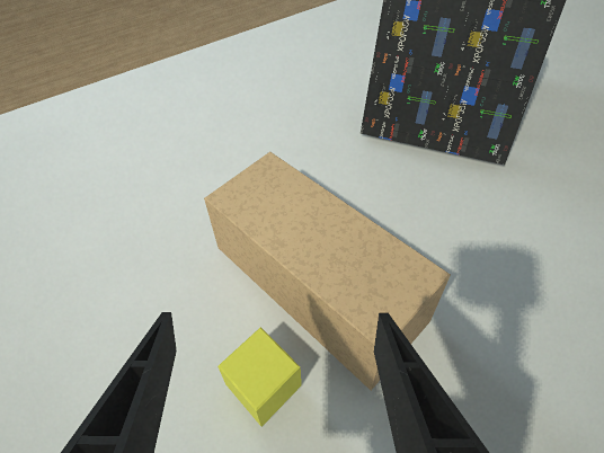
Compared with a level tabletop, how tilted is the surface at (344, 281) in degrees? around 0 degrees
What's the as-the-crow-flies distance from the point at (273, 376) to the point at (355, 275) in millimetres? around 71 millimeters
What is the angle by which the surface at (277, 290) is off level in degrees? around 90 degrees
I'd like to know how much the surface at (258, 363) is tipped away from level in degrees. around 0 degrees
